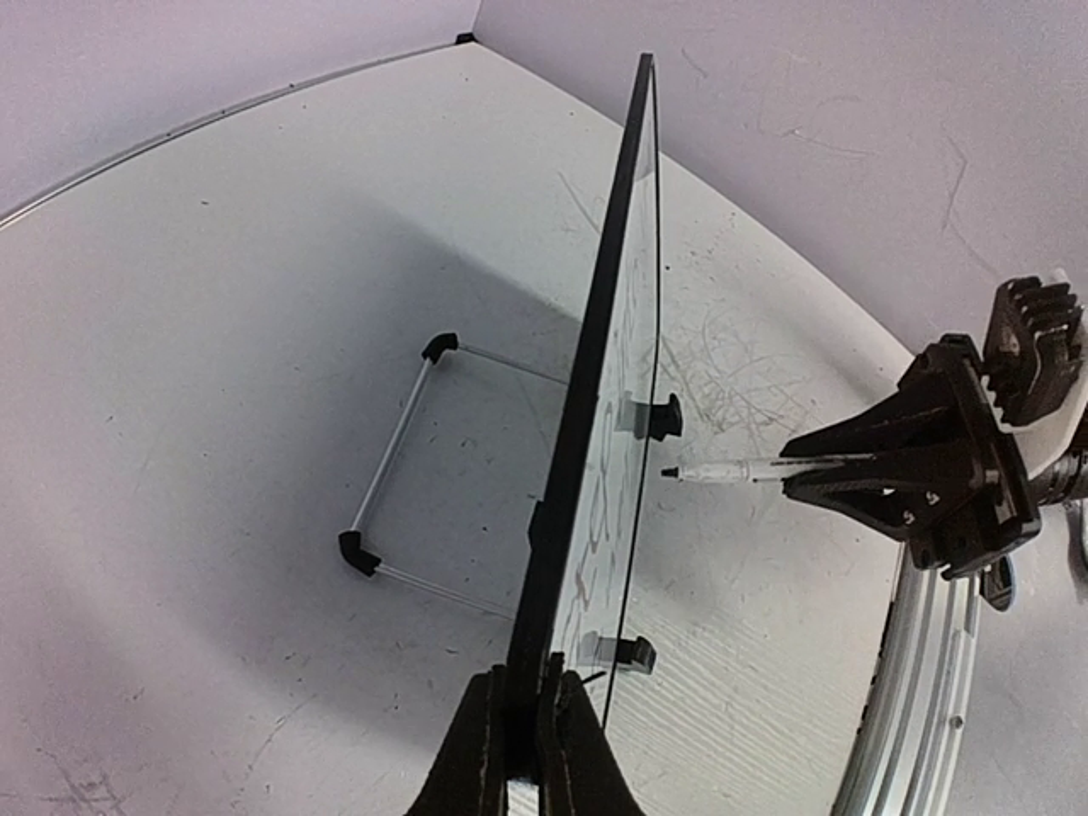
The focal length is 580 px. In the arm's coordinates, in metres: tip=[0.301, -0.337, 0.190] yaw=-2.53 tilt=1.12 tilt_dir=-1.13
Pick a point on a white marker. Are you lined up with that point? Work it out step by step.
White marker: pixel (753, 475)
Spot straight below the gripper: (403, 741)
Gap right in the image ≈ 0.114 m
Gap up in the image ≈ 0.095 m
Image right, in the arm's axes = (cos(yaw), sin(yaw)) = (cos(-2.53), sin(-2.53)) = (-0.819, -0.574)
Image up, in the arm's axes = (-sin(yaw), cos(yaw)) = (0.574, -0.819)
Move = gap right × image right + gap up × image up = 0.114 × (-0.819, -0.574) + 0.095 × (0.574, -0.819) = (-0.039, -0.143) m
Target = tip + move = (0.301, -0.337) + (-0.039, -0.143) = (0.262, -0.480) m
Length of the move = √((-0.039)² + (-0.143)²) = 0.148 m
Lined up (within 0.02 m)? 0.148 ≥ 0.02, so no
